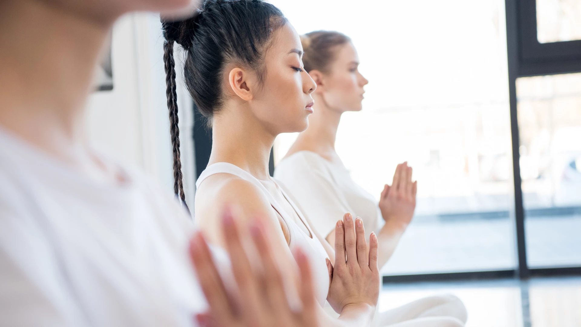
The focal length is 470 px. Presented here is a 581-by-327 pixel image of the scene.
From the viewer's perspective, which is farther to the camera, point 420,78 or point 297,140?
point 420,78

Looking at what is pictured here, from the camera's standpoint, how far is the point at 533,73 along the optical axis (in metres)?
3.07

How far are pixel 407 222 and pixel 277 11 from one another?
0.82 m

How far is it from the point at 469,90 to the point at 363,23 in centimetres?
85

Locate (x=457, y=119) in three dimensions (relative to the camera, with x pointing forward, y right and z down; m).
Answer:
(3.26, 1.15, -0.30)

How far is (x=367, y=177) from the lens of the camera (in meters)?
3.39

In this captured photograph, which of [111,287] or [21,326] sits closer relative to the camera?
[21,326]

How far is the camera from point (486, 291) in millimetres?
2951

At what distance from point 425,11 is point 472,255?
5.63ft

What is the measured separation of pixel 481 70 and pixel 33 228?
328 cm

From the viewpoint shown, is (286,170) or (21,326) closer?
(21,326)

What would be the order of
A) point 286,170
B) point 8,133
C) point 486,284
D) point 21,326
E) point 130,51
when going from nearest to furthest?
point 21,326
point 8,133
point 286,170
point 130,51
point 486,284

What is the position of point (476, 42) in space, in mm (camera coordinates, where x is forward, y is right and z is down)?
(3121, 1226, -795)

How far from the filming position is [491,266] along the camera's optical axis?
10.8ft

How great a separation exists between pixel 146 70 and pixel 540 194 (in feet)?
8.60

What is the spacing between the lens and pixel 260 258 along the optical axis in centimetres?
34

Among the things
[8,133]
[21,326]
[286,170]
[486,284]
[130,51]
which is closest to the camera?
[21,326]

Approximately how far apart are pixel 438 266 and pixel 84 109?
10.9 ft

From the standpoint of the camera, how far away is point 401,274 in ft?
11.1

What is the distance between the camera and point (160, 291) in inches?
13.1

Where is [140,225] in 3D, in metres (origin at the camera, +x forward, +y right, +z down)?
(0.35, -0.11, 0.05)

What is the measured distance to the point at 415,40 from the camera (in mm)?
3176

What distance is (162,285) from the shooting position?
1.11ft
